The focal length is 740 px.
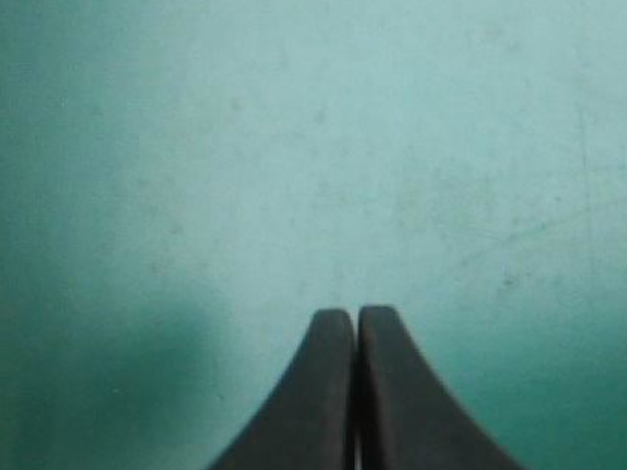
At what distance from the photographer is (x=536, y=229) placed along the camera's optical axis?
0.774 feet

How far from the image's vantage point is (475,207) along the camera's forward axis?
22.9cm

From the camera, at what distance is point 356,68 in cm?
22.1

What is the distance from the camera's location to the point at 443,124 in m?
0.229

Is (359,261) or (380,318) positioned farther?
(359,261)

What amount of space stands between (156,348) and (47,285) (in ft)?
0.102

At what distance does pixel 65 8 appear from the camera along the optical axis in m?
0.196

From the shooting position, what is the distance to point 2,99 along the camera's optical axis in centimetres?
19.0

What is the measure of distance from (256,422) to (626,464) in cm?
19.3

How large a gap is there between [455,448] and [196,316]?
0.423ft

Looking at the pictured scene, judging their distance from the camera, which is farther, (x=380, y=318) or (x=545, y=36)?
(x=545, y=36)

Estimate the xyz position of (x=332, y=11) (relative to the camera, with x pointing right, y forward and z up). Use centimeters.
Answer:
(0.6, 22.0, 6.8)

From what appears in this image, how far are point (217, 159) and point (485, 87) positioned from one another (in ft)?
0.301

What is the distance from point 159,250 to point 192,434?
4.8cm

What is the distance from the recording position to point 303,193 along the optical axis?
212 mm

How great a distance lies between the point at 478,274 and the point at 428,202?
0.089 feet

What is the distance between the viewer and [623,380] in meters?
0.241

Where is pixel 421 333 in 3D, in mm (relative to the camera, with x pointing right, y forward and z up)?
(32, 220, -29)

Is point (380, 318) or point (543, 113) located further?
point (543, 113)

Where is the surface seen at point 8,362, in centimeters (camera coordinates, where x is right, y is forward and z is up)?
(-7.2, 18.5, -3.0)

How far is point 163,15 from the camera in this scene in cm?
20.4
